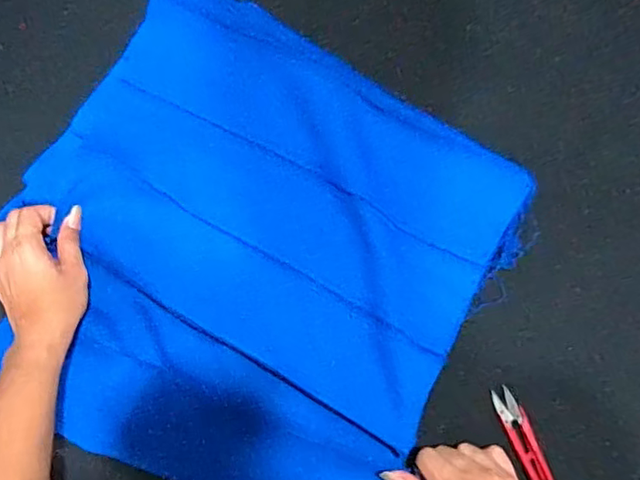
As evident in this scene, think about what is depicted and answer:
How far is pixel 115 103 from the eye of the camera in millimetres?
540

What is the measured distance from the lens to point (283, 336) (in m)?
0.555

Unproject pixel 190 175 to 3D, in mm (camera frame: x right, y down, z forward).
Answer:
(-130, -65, 550)

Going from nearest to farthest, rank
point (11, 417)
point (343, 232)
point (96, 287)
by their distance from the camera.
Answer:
point (11, 417), point (96, 287), point (343, 232)

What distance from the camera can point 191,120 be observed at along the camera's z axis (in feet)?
1.842

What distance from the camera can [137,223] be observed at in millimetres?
528

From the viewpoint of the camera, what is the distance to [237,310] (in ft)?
1.810

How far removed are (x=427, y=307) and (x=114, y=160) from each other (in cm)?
33.3

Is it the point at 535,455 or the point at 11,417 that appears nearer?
the point at 11,417

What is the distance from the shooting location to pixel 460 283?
58.1 centimetres

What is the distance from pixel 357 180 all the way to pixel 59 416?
36.8cm

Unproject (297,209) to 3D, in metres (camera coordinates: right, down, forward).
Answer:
(-0.026, -0.030, 0.571)

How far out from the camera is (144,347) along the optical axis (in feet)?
1.725

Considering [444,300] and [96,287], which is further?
[444,300]

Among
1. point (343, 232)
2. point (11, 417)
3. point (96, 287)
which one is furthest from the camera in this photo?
point (343, 232)

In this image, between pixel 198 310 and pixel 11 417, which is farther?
pixel 198 310

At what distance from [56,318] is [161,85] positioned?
0.258 metres

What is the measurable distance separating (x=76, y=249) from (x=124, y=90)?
6.60 inches

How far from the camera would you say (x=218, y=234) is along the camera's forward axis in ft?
1.802

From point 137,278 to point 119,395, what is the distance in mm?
115

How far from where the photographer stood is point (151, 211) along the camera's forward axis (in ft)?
1.742

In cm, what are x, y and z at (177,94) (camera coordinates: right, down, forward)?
(-14.6, -14.7, 56.2)

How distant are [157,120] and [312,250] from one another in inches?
7.89
